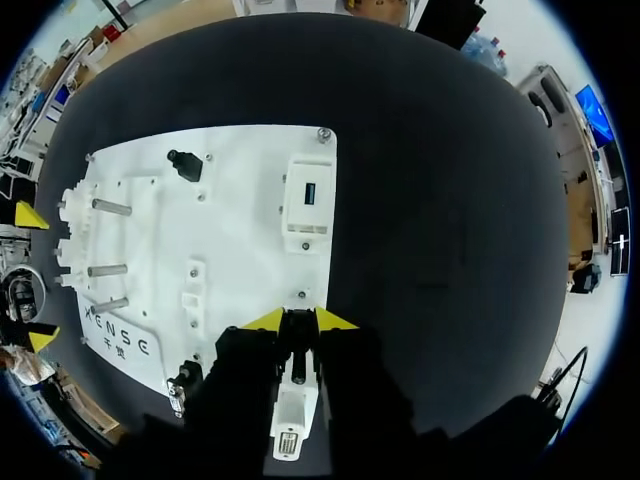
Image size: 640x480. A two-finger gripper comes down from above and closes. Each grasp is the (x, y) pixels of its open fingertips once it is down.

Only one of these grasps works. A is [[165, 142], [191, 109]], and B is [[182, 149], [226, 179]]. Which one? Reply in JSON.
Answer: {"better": "B", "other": "misses"}

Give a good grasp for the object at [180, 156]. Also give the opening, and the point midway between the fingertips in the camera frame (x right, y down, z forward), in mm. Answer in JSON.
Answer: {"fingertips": [[182, 193], [212, 152]], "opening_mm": 34, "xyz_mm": [-75, -41, 125]}

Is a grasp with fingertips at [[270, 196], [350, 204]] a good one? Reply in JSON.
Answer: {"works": true}

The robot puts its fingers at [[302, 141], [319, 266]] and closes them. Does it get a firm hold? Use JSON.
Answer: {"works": true}

